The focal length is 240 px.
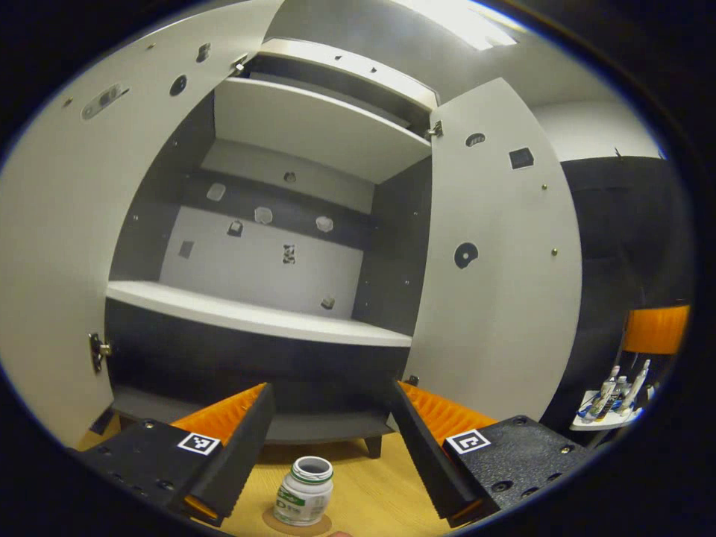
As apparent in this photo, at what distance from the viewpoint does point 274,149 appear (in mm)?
536

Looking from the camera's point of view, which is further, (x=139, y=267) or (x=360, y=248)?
(x=360, y=248)

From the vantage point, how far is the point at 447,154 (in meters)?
0.41

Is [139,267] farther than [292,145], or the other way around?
[292,145]

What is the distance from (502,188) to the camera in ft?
0.96

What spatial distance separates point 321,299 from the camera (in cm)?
60.9

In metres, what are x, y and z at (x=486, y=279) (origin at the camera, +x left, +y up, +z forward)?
(-0.179, -0.016, 0.296)

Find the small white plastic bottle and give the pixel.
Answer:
(303, 490)

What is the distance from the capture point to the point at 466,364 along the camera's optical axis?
0.924 ft

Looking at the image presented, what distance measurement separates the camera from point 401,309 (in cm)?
45.0

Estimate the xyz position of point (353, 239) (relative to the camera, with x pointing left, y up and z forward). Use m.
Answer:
(0.013, 0.090, 0.650)

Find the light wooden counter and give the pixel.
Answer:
[372,500]

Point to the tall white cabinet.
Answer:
(247, 313)

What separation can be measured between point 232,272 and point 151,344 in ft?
0.93

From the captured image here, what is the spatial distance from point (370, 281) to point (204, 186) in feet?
1.61

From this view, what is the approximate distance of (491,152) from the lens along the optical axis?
311 millimetres

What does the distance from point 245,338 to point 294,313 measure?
0.13 meters

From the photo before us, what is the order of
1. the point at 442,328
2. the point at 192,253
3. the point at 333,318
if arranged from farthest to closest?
the point at 333,318
the point at 192,253
the point at 442,328

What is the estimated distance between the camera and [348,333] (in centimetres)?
34.4

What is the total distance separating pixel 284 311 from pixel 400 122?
65.3 centimetres
